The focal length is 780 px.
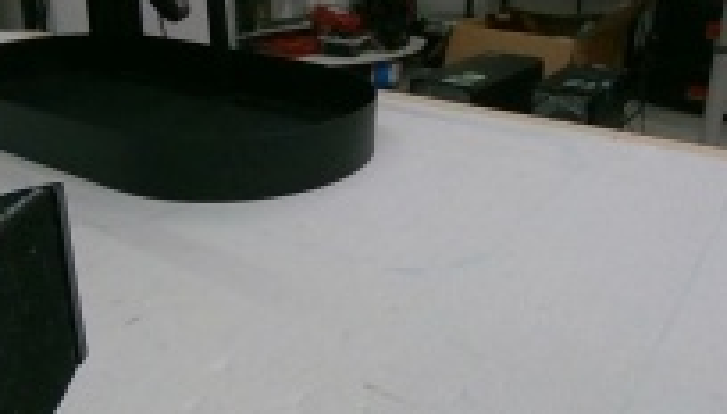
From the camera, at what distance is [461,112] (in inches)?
19.21

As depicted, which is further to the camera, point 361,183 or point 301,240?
point 361,183

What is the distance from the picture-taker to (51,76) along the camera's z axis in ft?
1.797

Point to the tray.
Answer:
(151, 119)

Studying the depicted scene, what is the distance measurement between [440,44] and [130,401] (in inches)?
107.33

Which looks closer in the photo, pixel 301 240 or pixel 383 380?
pixel 383 380

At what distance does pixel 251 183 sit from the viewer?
34.4cm

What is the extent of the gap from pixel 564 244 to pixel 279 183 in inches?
5.01

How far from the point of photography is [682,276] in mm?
281

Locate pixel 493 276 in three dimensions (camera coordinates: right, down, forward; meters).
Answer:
(0.047, 0.025, 0.282)

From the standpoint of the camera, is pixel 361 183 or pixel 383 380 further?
pixel 361 183

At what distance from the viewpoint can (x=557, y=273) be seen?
0.931 ft

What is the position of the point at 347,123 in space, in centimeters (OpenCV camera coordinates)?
(-0.7, -4.0, 36.5)

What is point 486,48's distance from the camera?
2644 millimetres

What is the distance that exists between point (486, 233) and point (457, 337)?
0.081m

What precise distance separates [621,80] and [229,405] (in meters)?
1.820

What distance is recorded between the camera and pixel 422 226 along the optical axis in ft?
1.056

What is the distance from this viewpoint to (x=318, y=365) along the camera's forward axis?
9.02 inches
